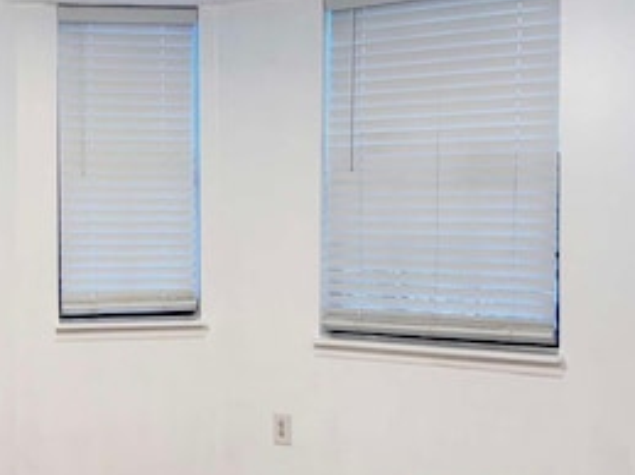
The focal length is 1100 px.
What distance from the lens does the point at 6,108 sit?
13.7 ft

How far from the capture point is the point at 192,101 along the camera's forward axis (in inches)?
177

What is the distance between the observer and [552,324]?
3.94 metres

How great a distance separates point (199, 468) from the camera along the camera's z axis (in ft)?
14.8

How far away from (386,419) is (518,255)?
78 centimetres

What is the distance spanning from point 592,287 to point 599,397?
1.20 feet

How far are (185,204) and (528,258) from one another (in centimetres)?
137

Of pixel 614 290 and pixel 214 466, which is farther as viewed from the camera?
pixel 214 466

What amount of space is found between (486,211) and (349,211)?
1.73ft

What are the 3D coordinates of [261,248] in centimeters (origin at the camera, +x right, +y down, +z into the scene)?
(-23, 4, 442)

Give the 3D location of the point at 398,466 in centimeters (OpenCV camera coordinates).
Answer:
(29, 85, 417)

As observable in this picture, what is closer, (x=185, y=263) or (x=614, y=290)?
(x=614, y=290)

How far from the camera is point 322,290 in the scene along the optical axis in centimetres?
434

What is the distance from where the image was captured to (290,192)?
4359 mm

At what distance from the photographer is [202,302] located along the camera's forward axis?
4497mm

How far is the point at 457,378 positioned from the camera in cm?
405

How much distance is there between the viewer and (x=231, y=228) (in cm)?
447

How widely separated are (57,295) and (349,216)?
3.92 ft

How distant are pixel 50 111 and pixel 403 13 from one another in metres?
1.40

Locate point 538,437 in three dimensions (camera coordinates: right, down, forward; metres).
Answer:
(0.74, 0.68, 3.92)
